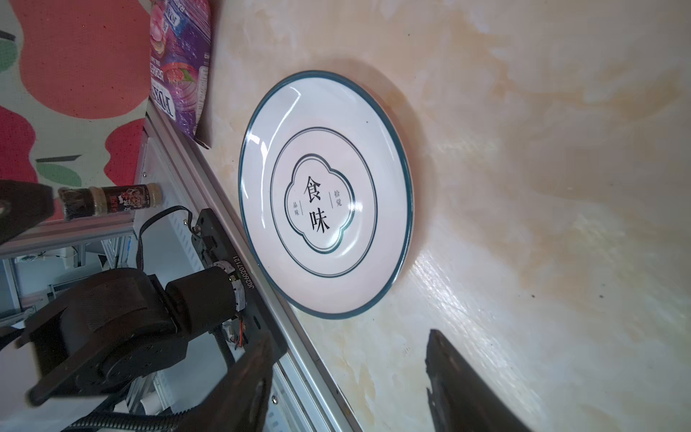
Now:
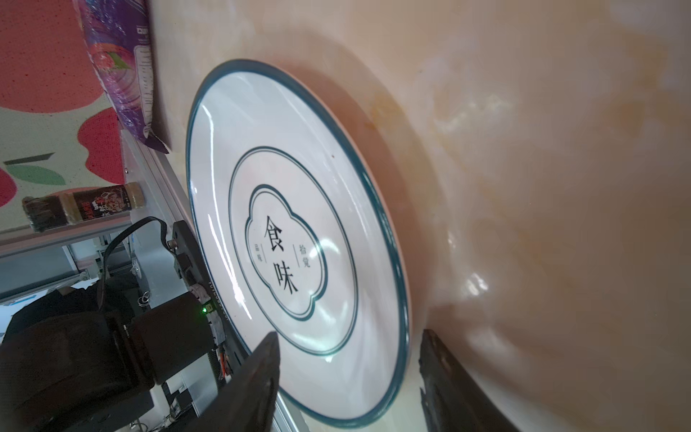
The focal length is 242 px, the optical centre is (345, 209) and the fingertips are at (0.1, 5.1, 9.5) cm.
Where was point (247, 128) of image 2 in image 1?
[300, 115]
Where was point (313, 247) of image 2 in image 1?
[345, 190]
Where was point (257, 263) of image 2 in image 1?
[293, 218]
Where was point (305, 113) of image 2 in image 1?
[354, 98]
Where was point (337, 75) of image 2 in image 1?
[367, 82]
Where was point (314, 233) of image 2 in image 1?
[347, 179]
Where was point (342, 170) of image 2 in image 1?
[375, 129]
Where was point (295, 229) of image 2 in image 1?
[332, 180]
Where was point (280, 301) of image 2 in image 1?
[310, 243]
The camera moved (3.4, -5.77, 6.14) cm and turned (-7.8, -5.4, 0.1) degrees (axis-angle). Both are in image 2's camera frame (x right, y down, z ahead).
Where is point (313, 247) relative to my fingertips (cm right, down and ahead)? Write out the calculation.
Same point in image 1: (345, 190)
Lens distortion: small
Without the rotation = (345, 190) rotated by (7.8, 5.4, -0.1) degrees = (368, 156)
Disparity in y = 156 - 247 = -91 px
Pixels from centre = 156 - 209 = -53 px
Depth = (focal length * move down - pixels from centre * move ahead) / disparity = (242 * (-5.77) - (-53) * 6.14) / (-91) = (-1396.34 - (-325.42)) / (-91) = -1070.92 / (-91) = 11.8 cm
Right of the camera: about -1.6 cm
Down from the camera: about 1.7 cm
Offset = (right, down, depth) - fingertips = (-1.6, 1.7, 11.8) - (0.1, 5.1, 9.5) = (-1.7, -3.4, 2.3) cm
Between the fingers? no
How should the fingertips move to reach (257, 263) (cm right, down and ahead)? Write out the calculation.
Same point in image 1: (293, 218)
Lens distortion: small
Without the rotation = (293, 218) rotated by (7.8, 5.4, -0.1) degrees = (316, 185)
Disparity in y = 185 - 263 = -78 px
Pixels from centre = 185 - 209 = -24 px
Depth = (focal length * move down - pixels from centre * move ahead) / disparity = (242 * (-5.77) - (-24) * 6.14) / (-78) = (-1396.34 - (-147.36)) / (-78) = -1248.98 / (-78) = 16.0 cm
Right of the camera: about -5.8 cm
Down from the camera: about 3.3 cm
Offset = (right, down, depth) - fingertips = (-5.8, 3.3, 16.0) - (0.1, 5.1, 9.5) = (-5.9, -1.8, 6.5) cm
Between the fingers? no
